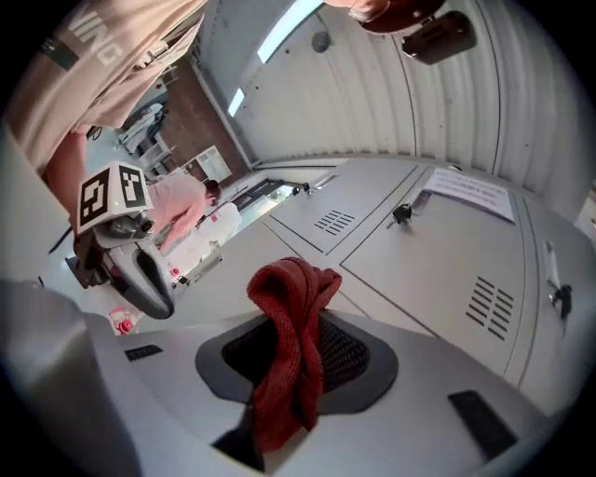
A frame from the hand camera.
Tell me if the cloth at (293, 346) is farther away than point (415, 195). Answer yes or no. No
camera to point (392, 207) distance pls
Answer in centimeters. 25.3
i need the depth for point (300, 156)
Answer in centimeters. 253.6
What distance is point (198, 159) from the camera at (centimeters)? 346.3
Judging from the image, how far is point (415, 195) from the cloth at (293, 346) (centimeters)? 35.0
